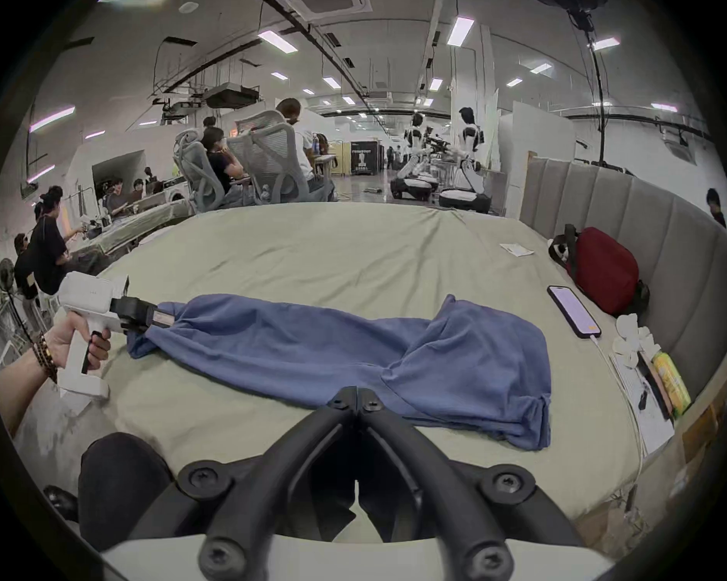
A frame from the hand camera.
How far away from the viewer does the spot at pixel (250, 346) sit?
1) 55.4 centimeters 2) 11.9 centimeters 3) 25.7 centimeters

3)

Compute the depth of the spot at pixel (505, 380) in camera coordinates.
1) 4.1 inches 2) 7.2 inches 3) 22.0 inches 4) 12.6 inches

2)

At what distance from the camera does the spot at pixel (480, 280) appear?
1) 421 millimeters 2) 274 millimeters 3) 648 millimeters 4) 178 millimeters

1)

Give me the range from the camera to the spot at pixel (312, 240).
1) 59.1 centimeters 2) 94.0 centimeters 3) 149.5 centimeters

1)

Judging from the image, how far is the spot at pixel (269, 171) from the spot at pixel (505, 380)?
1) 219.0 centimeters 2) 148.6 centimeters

2)

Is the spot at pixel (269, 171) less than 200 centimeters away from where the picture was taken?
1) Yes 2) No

1)

